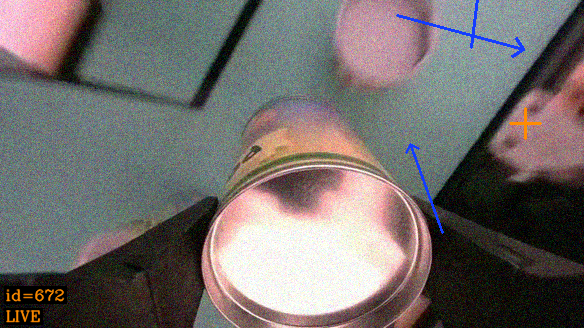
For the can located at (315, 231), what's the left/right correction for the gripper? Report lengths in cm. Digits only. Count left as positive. +0.4
